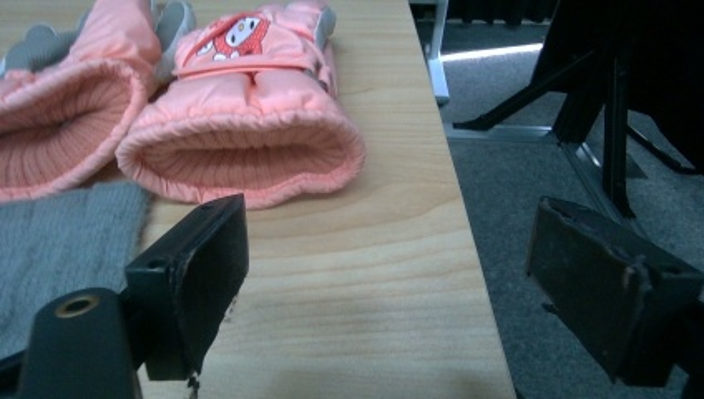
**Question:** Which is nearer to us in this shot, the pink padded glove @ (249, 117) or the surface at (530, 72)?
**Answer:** The pink padded glove @ (249, 117)

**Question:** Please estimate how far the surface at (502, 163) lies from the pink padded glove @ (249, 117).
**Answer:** Around 113 centimetres

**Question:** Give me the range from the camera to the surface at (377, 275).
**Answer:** Around 14 centimetres

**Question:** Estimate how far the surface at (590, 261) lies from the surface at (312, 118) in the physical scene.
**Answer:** Around 10 centimetres

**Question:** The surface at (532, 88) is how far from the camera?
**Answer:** Around 113 centimetres

